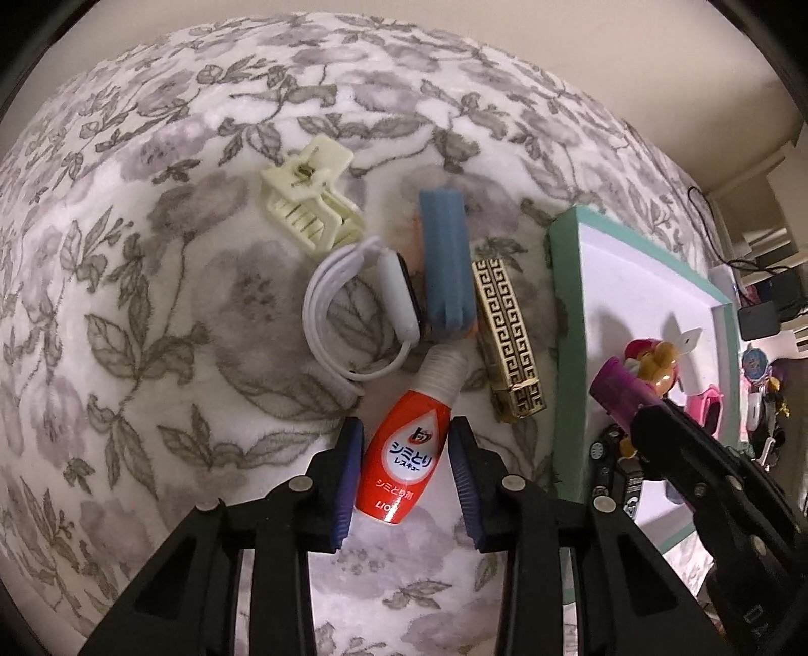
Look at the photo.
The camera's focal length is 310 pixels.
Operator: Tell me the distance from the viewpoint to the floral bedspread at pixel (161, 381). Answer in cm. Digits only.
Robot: 11.5
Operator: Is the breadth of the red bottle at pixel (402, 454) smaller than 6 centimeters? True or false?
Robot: true
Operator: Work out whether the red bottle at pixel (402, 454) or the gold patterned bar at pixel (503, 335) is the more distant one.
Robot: gold patterned bar
